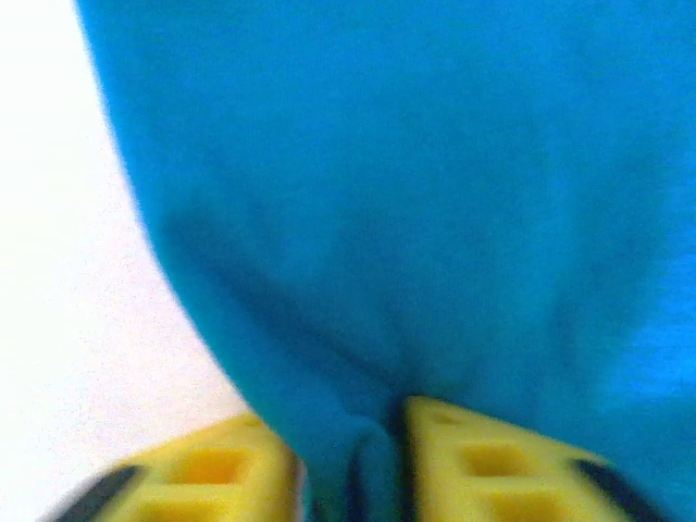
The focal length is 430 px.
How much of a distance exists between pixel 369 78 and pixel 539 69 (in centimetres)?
3.5

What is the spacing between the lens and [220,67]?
0.279ft

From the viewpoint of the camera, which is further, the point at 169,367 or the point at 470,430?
the point at 169,367

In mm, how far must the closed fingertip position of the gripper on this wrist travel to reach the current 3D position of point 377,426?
20

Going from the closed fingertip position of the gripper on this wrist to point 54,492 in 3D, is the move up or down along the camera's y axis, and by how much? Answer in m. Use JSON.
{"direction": "down", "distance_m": 0.021}

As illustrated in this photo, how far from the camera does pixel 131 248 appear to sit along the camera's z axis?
98mm

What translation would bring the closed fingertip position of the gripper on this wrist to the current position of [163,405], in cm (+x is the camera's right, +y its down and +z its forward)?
(-4.5, -0.1, 0.6)

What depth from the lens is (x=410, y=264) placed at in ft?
0.286

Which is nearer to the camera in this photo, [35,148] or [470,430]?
[470,430]

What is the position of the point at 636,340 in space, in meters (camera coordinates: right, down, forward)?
(0.061, 0.017, 0.089)

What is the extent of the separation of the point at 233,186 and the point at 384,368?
0.047m

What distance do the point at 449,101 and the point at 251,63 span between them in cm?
4.0

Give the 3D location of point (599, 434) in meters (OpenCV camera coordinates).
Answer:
(0.054, 0.038, 0.091)

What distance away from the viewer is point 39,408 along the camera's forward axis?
10.1cm

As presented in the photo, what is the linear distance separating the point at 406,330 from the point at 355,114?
45 millimetres

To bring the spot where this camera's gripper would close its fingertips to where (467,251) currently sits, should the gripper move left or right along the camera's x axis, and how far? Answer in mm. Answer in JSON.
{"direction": "right", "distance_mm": 23}

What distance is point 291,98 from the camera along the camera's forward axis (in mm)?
85

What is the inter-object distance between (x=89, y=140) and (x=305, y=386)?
7.5 centimetres

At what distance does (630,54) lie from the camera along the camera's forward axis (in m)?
0.086

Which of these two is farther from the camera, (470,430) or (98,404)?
(98,404)

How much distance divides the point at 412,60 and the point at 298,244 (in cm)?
4.3

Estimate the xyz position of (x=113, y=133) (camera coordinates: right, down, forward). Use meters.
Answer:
(-0.049, -0.027, 0.089)

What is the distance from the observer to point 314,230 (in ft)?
0.279

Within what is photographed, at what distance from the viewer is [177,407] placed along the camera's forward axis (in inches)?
3.92

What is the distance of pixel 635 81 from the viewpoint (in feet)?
0.284
